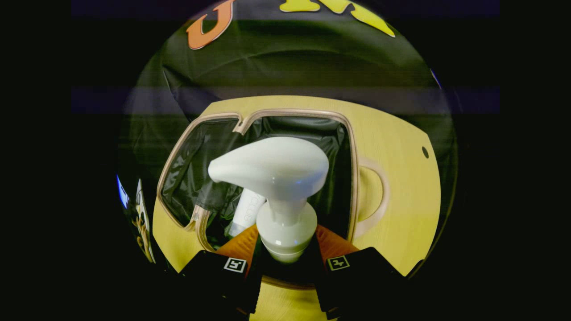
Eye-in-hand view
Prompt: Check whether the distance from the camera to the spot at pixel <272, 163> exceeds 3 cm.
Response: yes

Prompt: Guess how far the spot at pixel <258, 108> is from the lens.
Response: about 41.1 cm

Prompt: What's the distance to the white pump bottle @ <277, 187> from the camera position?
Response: about 6.8 cm

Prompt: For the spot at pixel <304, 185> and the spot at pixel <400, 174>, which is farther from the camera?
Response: the spot at pixel <400, 174>

